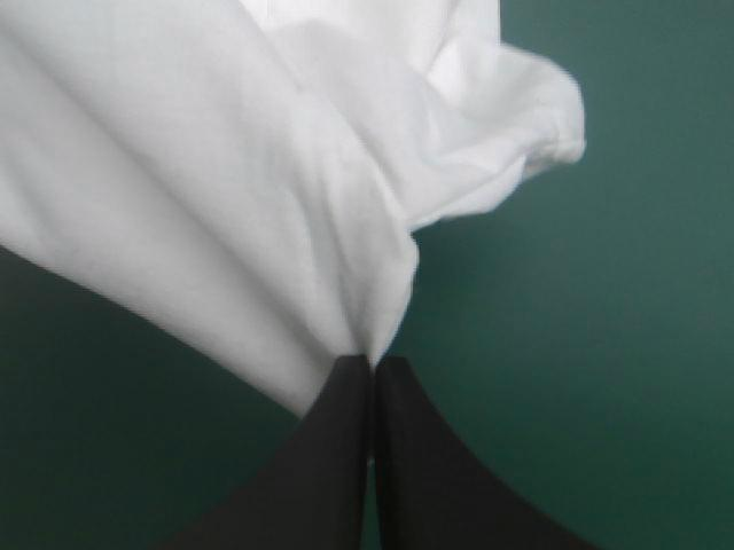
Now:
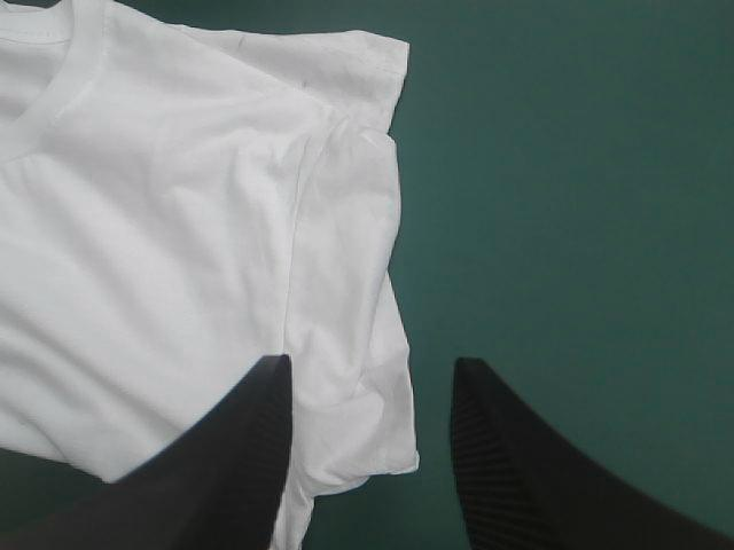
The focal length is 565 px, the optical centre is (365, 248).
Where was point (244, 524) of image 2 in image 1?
on the gripper
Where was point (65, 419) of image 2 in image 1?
out of view
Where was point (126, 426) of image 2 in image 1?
out of view
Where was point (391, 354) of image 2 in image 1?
out of view
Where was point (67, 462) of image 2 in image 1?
out of view
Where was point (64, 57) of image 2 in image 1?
out of view
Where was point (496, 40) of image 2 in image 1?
out of view
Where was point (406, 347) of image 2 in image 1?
out of view
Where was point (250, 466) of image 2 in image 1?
on the gripper
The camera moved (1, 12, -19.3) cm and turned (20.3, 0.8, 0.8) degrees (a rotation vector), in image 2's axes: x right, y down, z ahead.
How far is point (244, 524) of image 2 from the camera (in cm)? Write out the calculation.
In image 1: it moves with the camera, so can't triangulate
Depth by eye ≈ 8.3 cm
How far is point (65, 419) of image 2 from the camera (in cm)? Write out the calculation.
In image 1: out of view, so can't triangulate
Depth by eye ≈ 34.3 cm
